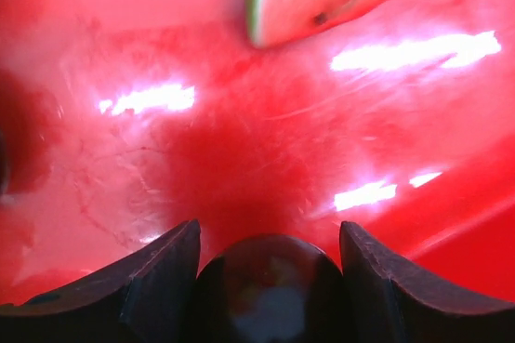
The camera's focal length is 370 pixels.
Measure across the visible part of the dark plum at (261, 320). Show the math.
Physical size: about 5.6 cm
Opposite edges: (183, 320), (351, 320)
Size in pixels = 351 - 183 = 168 px
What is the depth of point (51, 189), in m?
0.16
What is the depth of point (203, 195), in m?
0.17
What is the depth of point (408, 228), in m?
0.19
